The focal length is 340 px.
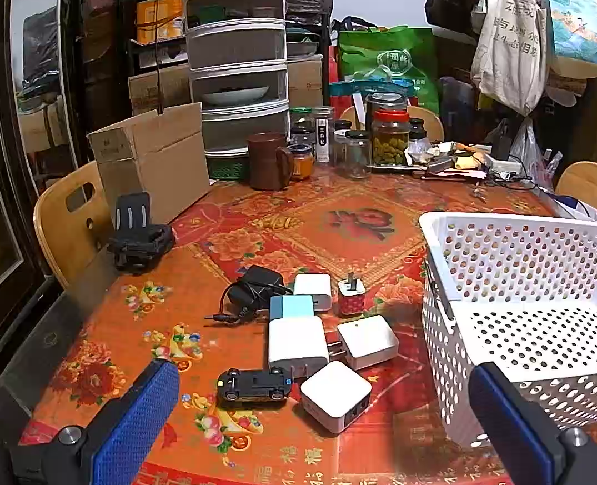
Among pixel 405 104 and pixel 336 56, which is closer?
pixel 405 104

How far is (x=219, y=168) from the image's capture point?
79.6 centimetres

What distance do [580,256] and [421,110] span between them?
0.985 meters

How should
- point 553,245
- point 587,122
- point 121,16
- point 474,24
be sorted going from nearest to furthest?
1. point 553,245
2. point 474,24
3. point 121,16
4. point 587,122

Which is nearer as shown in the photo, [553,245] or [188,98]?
[553,245]

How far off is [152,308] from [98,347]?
0.092 meters

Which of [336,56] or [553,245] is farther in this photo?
[336,56]

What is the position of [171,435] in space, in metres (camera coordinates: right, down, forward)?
(-0.117, 0.170, 0.256)

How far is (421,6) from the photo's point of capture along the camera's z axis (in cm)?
124.5

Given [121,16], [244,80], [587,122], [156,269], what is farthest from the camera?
[587,122]

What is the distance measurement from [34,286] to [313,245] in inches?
29.92

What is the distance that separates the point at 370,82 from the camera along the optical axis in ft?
3.818

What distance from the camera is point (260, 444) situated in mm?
250

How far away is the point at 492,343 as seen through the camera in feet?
1.000

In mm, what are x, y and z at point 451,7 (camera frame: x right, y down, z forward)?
(484, -794, 852)

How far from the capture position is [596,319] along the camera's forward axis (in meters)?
0.305

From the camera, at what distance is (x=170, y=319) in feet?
1.281

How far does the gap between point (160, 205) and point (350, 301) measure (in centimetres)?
39.6

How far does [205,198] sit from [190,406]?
507mm

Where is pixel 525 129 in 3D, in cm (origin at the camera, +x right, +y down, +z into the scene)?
(73.3, -38.6, 89.7)

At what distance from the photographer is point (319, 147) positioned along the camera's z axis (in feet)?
2.723

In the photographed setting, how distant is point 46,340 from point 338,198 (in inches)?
22.34

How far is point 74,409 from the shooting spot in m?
0.269
